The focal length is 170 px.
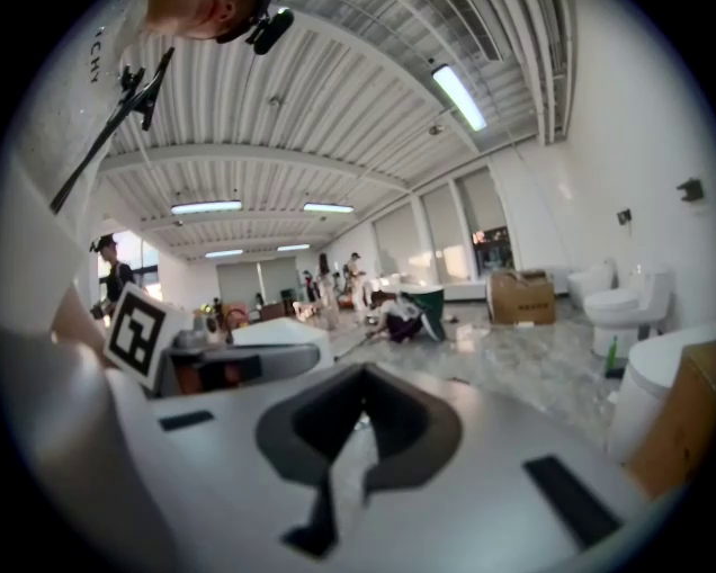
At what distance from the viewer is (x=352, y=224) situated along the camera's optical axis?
5.31 m

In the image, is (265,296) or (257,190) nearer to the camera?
(257,190)

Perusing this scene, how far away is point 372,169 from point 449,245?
7.523ft

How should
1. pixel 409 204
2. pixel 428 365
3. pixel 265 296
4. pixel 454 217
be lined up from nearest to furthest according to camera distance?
pixel 428 365
pixel 454 217
pixel 409 204
pixel 265 296

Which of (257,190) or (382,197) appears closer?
(257,190)

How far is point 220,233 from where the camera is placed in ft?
13.20

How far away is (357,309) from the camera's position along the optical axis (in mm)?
4774

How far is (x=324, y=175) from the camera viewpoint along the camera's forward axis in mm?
2796

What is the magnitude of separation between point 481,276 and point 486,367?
248.8 cm

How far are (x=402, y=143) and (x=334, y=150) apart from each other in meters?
1.08

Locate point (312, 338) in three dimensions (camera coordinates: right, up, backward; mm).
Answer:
(-335, -381, -1197)

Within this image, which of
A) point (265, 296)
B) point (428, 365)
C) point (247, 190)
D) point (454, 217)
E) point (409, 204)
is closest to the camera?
point (428, 365)

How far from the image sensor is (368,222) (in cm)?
492.3

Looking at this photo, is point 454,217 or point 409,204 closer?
point 454,217

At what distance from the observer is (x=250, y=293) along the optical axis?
19.806ft

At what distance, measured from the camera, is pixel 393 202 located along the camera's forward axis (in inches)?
162.59

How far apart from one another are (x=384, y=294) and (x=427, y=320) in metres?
0.67

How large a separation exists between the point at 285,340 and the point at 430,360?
1.35 meters

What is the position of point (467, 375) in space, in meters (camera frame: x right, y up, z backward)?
(0.880, -0.728, -1.134)

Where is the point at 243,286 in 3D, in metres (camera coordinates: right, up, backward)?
(-4.455, -0.023, -5.906)

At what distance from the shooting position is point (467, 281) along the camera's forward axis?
3.16m

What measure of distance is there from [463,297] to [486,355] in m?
2.24

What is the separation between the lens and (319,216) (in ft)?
13.90
